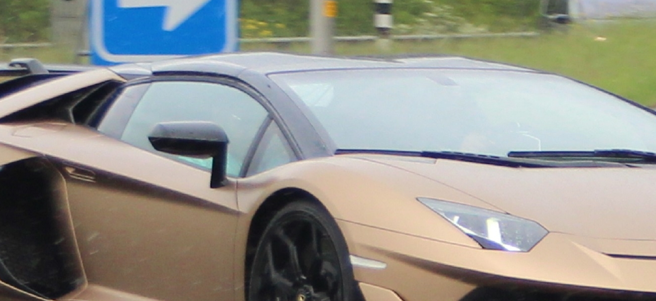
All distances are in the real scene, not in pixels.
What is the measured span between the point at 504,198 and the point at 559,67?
41.5 meters

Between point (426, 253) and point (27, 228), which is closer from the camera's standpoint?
point (426, 253)

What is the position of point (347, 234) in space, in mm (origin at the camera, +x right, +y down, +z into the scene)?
(60, 254, 12537)

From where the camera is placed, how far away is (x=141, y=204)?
46.6 feet

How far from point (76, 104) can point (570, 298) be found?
384cm

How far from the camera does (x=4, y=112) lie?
15.9m

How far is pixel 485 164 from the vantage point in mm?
13107

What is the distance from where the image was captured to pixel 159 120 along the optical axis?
14.7 meters

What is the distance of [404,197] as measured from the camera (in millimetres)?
12522

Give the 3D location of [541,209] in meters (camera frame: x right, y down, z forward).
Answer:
(0.64, 0.18, 12.45)

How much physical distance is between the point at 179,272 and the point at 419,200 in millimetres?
1660

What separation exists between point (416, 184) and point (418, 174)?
14 cm

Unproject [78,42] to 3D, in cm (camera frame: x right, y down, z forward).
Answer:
(-322, -140, 5369)

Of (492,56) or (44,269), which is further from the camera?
(492,56)

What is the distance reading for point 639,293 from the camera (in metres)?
12.0

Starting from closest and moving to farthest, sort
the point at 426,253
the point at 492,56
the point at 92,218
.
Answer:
the point at 426,253 < the point at 92,218 < the point at 492,56

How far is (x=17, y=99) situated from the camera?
15947 mm

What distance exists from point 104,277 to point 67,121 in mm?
1125

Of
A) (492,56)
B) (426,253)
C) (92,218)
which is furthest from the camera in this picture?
(492,56)

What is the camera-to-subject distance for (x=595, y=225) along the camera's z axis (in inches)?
487

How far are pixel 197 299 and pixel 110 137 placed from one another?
1249mm

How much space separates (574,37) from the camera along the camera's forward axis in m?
58.2
